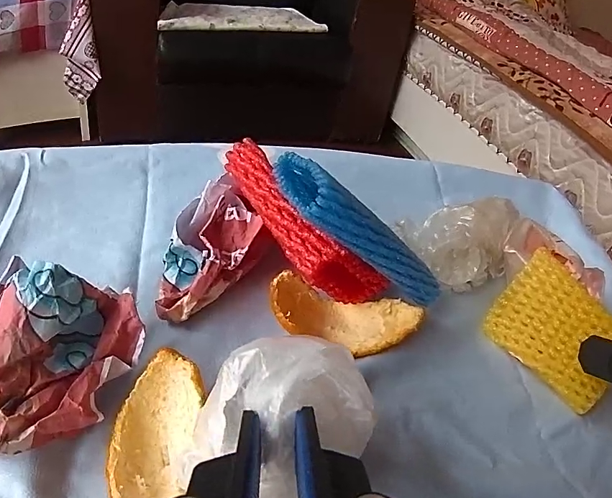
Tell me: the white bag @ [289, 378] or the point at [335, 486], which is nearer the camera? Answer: the point at [335, 486]
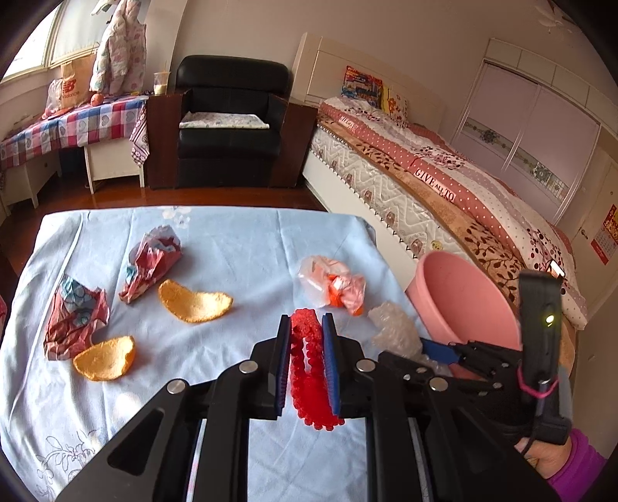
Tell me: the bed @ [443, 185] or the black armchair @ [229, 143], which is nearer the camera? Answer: the bed
